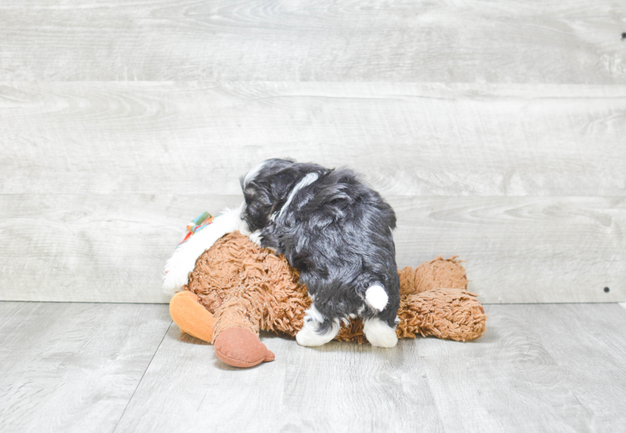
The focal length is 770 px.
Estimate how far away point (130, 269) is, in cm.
113.8
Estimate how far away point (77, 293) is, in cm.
114.3
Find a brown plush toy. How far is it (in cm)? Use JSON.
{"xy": [282, 303], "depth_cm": 98.8}
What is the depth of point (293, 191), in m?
0.971
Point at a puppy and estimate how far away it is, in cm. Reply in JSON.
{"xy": [316, 245], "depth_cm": 94.5}
